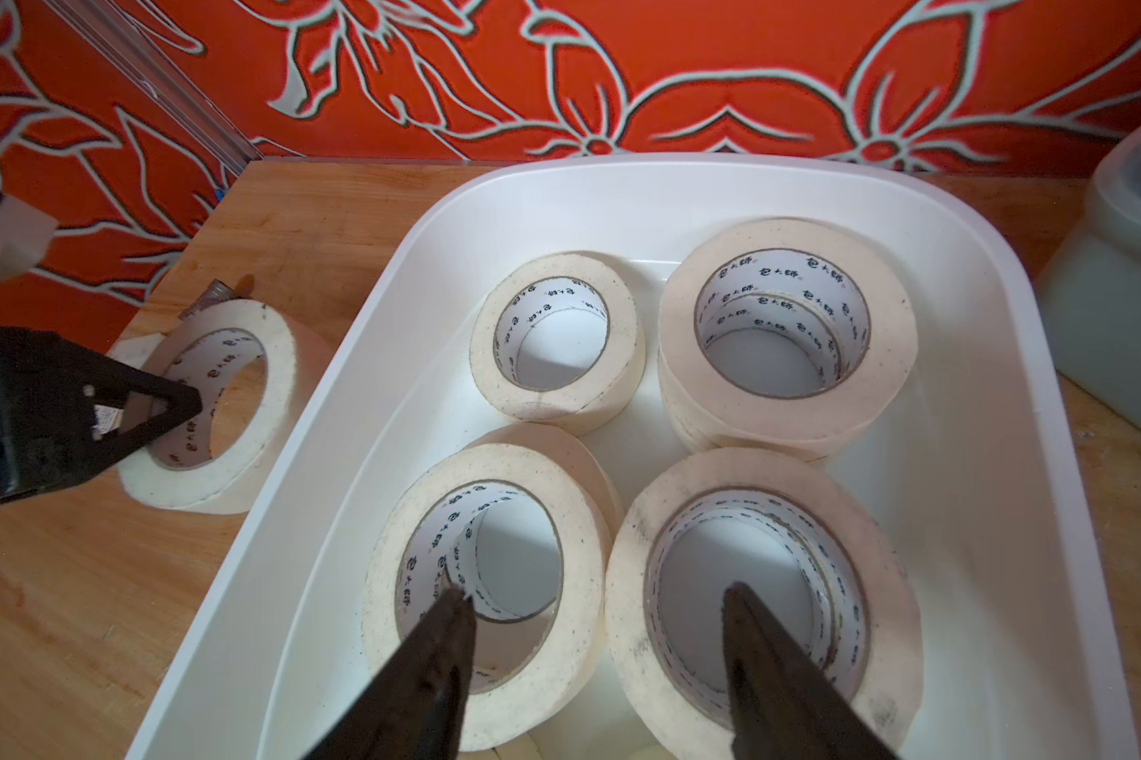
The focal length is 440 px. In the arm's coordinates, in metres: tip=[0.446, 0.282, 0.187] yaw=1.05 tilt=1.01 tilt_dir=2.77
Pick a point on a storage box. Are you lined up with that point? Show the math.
Storage box: pixel (657, 171)
Spot straight below the gripper: (650, 622)
Offset right in the image ~ 0.020 m
Offset up in the image ~ 0.226 m
Image right, in the arm's axes = (cos(yaw), sin(yaw)) = (cos(1.05), sin(1.05)) = (0.498, 0.867)
Image up, in the arm's axes = (-sin(yaw), cos(yaw)) = (-0.867, 0.498)
Move = offset right * image right + offset up * image up = 0.020 * (0.498, 0.867) + 0.226 * (-0.867, 0.498) = (-0.186, 0.130) m
Target = tip + move = (0.446, 0.282) + (-0.186, 0.130) = (0.260, 0.412) m
Distance to move = sqrt((-0.186)**2 + 0.130**2) = 0.227 m
Lined up (within 0.02 m)? 0.227 >= 0.02, so no
